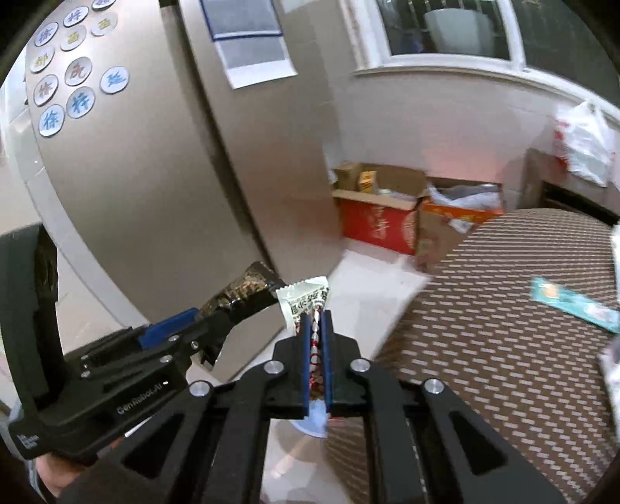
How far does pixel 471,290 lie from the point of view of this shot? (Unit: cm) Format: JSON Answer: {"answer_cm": 18.3}
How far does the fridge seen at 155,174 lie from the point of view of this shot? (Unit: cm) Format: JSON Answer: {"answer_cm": 46.0}
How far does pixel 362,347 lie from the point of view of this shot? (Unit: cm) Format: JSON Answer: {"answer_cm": 89.0}
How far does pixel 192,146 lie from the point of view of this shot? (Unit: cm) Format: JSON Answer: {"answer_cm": 50.9}
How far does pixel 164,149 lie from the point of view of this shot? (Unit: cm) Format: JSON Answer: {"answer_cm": 45.2}
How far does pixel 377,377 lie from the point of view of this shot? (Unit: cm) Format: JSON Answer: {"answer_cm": 7.0}
